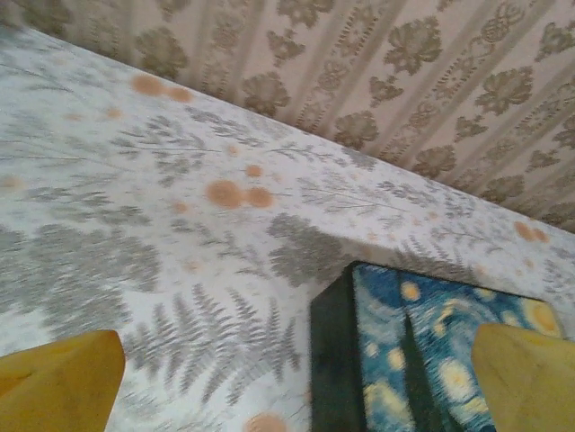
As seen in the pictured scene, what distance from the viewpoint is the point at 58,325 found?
0.265m

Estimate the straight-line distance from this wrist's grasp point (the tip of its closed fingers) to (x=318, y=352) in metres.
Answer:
0.233

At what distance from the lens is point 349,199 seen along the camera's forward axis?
46.2 cm

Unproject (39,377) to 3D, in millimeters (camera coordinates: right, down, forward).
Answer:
(-49, 32, 68)

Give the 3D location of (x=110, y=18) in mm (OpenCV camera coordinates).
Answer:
(-219, -239, 419)

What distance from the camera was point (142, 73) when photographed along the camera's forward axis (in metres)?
0.448

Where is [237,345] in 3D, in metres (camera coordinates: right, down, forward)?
(-0.047, 0.113, 0.307)

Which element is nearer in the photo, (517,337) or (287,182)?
(517,337)

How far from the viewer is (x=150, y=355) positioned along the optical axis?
277 mm

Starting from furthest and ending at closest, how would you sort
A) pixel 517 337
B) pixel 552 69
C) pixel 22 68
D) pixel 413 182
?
pixel 413 182
pixel 552 69
pixel 22 68
pixel 517 337

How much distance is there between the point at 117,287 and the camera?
0.968ft

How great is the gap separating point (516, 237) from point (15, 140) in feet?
2.226

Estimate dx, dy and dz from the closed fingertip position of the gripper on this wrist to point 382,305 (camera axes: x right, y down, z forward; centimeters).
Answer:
(7.2, 3.7, 18.7)

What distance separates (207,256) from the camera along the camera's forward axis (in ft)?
1.121

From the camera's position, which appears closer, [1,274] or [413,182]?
[1,274]

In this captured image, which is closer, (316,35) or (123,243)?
(123,243)

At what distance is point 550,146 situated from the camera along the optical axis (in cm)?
51.2

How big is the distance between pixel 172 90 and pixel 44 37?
0.158 metres

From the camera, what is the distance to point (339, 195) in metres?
0.459

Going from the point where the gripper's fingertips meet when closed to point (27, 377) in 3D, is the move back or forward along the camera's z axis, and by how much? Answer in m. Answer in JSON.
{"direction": "back", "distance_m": 0.024}

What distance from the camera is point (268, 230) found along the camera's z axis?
1.266 feet

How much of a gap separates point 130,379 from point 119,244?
0.383ft

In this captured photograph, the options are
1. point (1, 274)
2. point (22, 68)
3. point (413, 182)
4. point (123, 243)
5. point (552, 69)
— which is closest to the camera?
point (1, 274)

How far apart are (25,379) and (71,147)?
345 mm

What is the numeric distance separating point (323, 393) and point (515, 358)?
23.5 cm

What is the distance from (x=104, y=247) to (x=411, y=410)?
28.0cm

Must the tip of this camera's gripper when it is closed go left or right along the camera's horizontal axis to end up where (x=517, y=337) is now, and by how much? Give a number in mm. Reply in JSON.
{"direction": "right", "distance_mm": 50}
